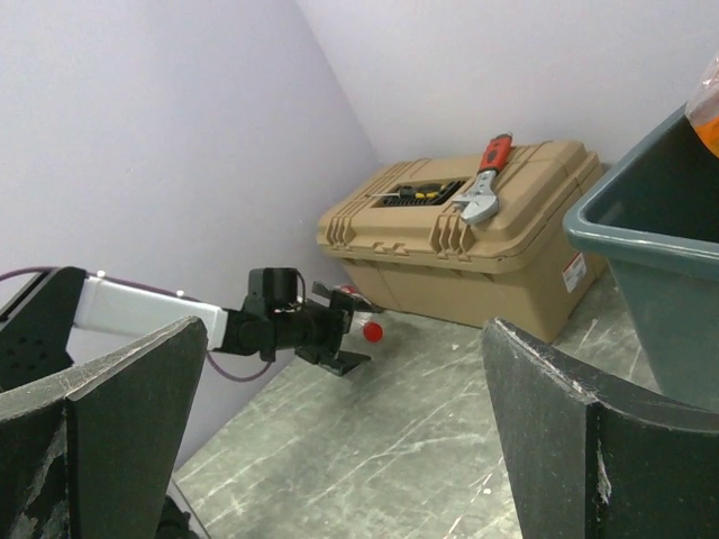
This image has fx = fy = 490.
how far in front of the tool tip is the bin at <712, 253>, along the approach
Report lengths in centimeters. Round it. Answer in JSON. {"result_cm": 5}
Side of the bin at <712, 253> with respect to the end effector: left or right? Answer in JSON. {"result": "right"}
